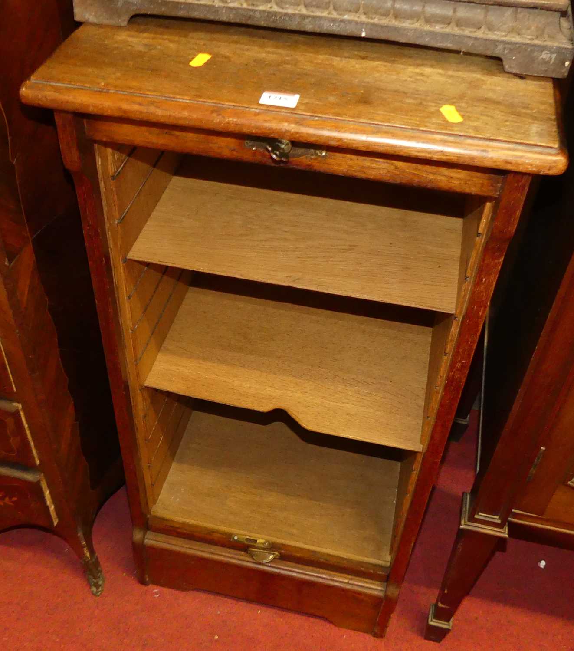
Tell me the actual length of the brass latch near (283, 148). I need it in millimeters. Roughly is fine.
Answer:
80 millimeters
